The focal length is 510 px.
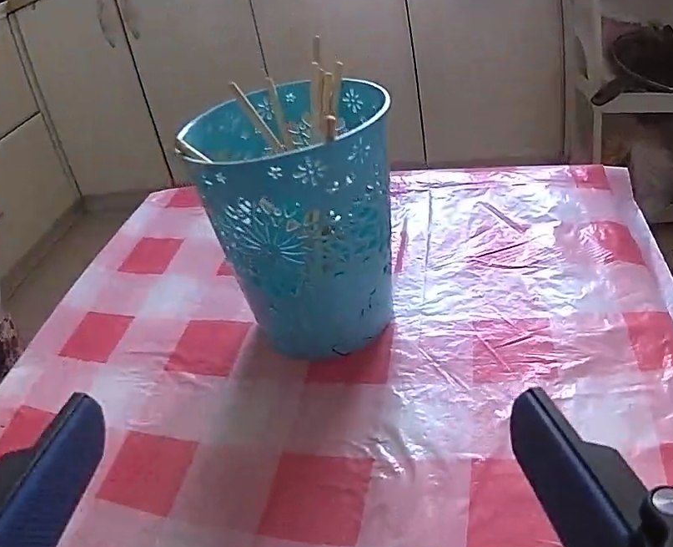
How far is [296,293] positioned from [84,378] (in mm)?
192

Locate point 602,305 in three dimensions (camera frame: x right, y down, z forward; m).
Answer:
(0.192, 0.024, 0.334)

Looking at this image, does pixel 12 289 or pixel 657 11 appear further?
pixel 12 289

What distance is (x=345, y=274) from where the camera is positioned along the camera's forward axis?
0.306 meters

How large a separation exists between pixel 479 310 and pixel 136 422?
252 mm

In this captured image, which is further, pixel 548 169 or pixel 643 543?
pixel 548 169

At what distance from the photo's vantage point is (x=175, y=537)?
248mm

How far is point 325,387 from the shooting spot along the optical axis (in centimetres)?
32.7

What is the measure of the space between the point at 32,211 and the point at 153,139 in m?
0.431

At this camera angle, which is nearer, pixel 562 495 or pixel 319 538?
pixel 562 495

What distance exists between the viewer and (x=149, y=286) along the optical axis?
0.445 m

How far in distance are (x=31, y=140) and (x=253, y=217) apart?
139.7 cm

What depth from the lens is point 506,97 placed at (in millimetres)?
1160

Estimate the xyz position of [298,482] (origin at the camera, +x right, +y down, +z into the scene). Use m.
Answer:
(-0.020, 0.118, 0.272)

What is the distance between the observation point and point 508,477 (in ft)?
0.817

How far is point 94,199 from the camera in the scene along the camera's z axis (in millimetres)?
1549

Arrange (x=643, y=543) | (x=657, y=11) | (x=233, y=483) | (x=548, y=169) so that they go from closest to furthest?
(x=643, y=543) → (x=233, y=483) → (x=548, y=169) → (x=657, y=11)

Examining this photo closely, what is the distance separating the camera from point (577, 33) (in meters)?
0.994

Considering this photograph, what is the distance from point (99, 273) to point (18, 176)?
1.085 m

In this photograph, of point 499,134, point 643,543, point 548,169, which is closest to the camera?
point 643,543

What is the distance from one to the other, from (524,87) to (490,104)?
97 millimetres

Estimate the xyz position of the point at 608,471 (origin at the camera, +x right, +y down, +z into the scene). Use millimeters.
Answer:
(53, 38, 83)

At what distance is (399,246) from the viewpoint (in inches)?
17.21
